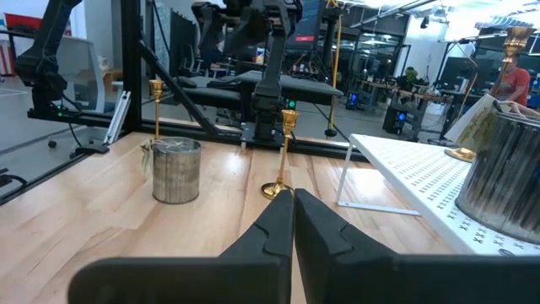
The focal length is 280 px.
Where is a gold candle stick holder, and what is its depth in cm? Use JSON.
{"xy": [271, 188], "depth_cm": 53.1}
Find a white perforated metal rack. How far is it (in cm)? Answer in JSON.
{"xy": [424, 173], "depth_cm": 34.0}
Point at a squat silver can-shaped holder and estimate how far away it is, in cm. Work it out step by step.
Position in the image: (177, 150)
Edge pixels: (176, 138), (176, 203)
Size in pixels = 203 - 138 = 65 px
Actual size ≈ 10.7 cm
Depth = focal length · actual size / size in pixels = 280 · 10.7 / 65 = 46.1 cm
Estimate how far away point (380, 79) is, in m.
4.63
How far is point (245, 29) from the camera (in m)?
0.43
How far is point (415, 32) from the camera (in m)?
4.40
